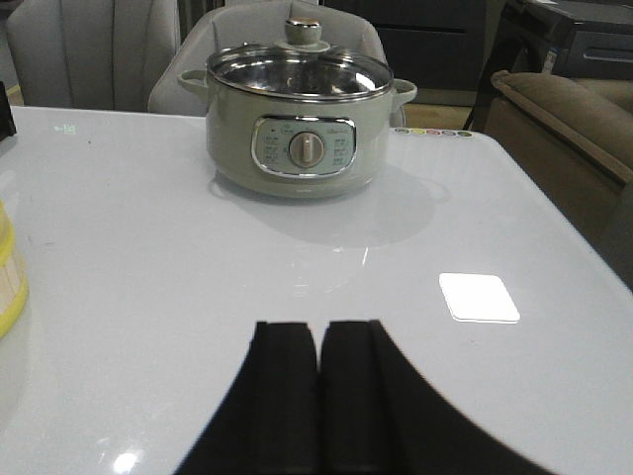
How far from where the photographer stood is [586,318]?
47.0 cm

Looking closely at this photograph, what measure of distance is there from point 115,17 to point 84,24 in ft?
0.299

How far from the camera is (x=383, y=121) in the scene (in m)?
0.601

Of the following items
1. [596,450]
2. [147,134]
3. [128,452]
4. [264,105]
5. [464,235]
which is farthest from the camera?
[147,134]

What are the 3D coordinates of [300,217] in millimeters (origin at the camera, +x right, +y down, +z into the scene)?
(-16, -10, 589)

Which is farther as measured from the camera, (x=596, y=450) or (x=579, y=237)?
(x=579, y=237)

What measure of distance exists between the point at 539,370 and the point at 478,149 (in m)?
0.482

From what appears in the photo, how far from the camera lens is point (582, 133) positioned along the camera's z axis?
121.7cm

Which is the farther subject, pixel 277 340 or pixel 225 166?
pixel 225 166

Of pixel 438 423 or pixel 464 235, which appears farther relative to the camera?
pixel 464 235

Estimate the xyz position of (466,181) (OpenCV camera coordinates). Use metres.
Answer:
(0.222, -0.064, 0.710)

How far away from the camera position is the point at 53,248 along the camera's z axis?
0.502 m

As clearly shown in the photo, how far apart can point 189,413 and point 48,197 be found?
0.366 metres

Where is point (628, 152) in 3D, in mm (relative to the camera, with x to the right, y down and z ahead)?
(689, -159, 1074)

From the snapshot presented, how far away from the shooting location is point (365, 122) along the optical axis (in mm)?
572

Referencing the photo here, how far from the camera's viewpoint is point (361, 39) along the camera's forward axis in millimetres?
940

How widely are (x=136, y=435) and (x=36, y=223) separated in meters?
0.312

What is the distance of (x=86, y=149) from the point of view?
702mm

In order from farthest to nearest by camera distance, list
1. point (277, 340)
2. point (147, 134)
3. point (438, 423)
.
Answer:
point (147, 134), point (277, 340), point (438, 423)

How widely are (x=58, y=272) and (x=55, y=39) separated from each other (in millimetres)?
1178

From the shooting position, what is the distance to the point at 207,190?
0.630 meters

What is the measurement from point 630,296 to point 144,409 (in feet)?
1.566

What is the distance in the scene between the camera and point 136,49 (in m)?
1.375
